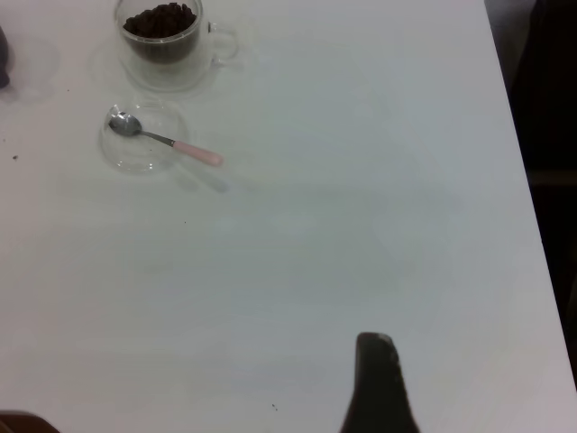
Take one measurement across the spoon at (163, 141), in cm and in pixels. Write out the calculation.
Actual size ≈ 12.3 cm
Endpoints: (110, 118), (217, 166)
Size in the image = √((217 - 110)² + (166 - 118)²) = 117 px
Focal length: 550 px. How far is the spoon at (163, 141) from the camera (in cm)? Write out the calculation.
Distance from the camera = focal length · actual size / size in the image = 550 · 12.3 / 117 = 57.8 cm
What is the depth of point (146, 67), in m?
0.579
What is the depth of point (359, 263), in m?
0.507
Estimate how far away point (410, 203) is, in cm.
54.1
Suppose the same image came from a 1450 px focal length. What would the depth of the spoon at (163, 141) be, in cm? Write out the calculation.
Distance from the camera = focal length · actual size / size in the image = 1450 · 12.3 / 117 = 152.4 cm
